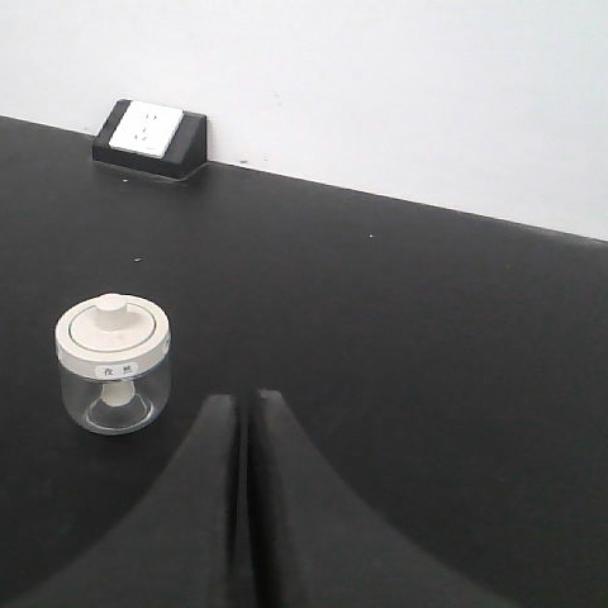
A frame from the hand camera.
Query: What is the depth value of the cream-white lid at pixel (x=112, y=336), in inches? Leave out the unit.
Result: 17.1
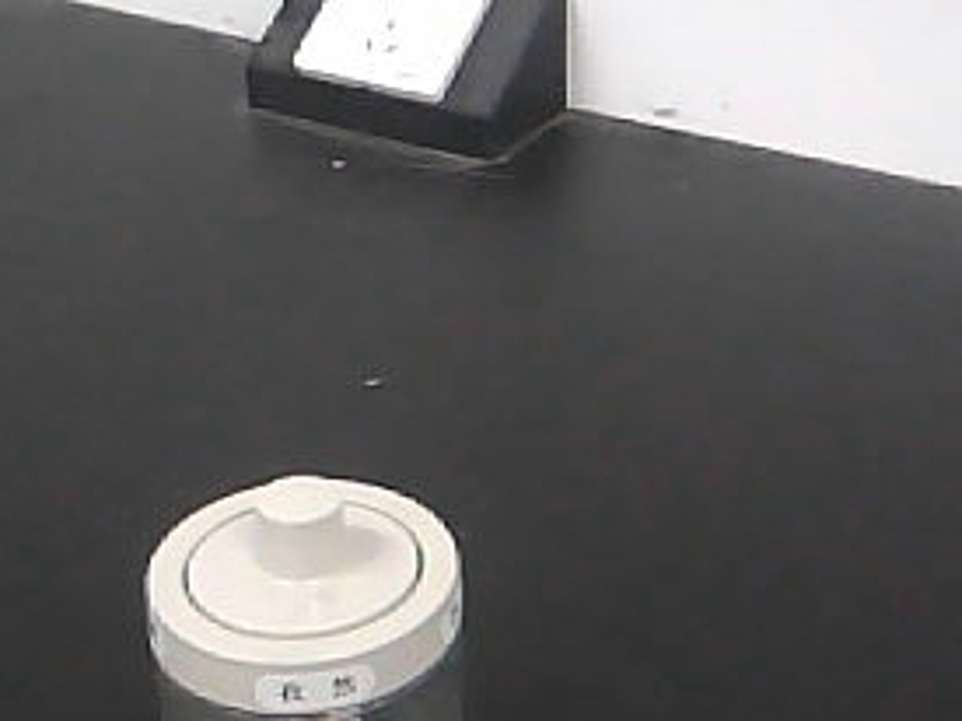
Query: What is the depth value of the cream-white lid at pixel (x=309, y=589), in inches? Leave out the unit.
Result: 17.2
